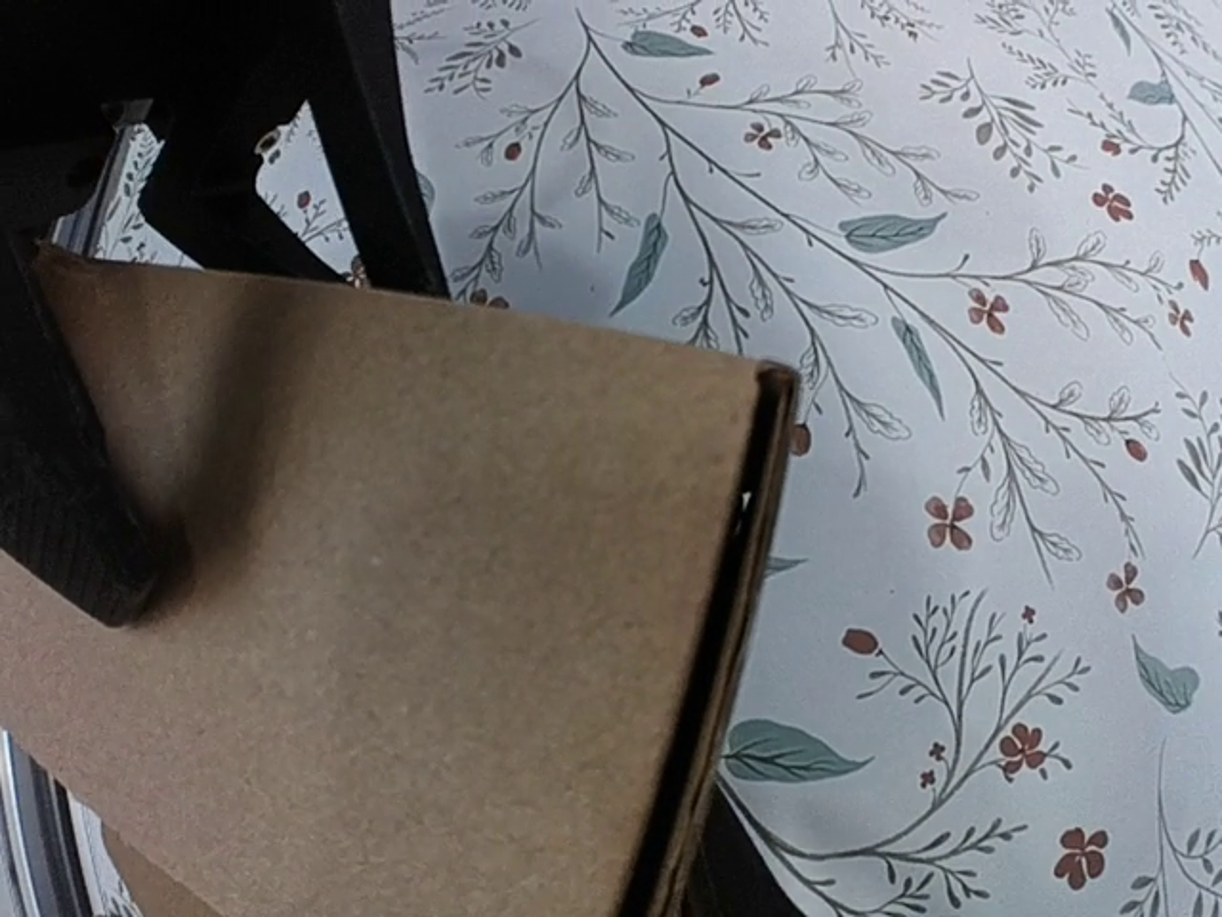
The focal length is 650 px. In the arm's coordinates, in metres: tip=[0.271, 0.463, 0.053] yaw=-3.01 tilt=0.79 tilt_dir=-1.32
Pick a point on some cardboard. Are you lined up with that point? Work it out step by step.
Cardboard: pixel (426, 679)
Going straight down, the gripper lands at: (622, 790)
Error right in the image ≈ -0.012 m
Error up in the image ≈ 0.017 m
Image right, in the arm's axes = (cos(yaw), sin(yaw)) = (cos(-3.01), sin(-3.01)) = (-0.991, -0.131)
Image up, in the arm's axes = (-sin(yaw), cos(yaw)) = (0.131, -0.991)
Move = error right * image right + error up * image up = -0.012 * (-0.991, -0.131) + 0.017 * (0.131, -0.991) = (0.014, -0.015) m
New position = tip + move = (0.271, 0.463) + (0.014, -0.015) = (0.285, 0.448) m
Length of the move = sqrt(0.014^2 + (-0.015)^2) = 0.021 m
Lined up (within 0.02 m)? 0.021 >= 0.02, so no
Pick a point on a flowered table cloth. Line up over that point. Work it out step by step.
Flowered table cloth: pixel (940, 205)
Going straight down, the gripper lands at: (622, 790)
Error right in the image ≈ 0.095 m
Error up in the image ≈ 0.144 m
Image right, in the arm's axes = (cos(yaw), sin(yaw)) = (cos(-3.01), sin(-3.01)) = (-0.991, -0.131)
Image up, in the arm's axes = (-sin(yaw), cos(yaw)) = (0.131, -0.991)
Move = error right * image right + error up * image up = 0.095 * (-0.991, -0.131) + 0.144 * (0.131, -0.991) = (-0.075, -0.155) m
New position = tip + move = (0.271, 0.463) + (-0.075, -0.155) = (0.196, 0.308) m
Length of the move = sqrt((-0.075)^2 + (-0.155)^2) = 0.172 m
Lined up before the move (within 0.02 m)? 0.172 >= 0.02, so no
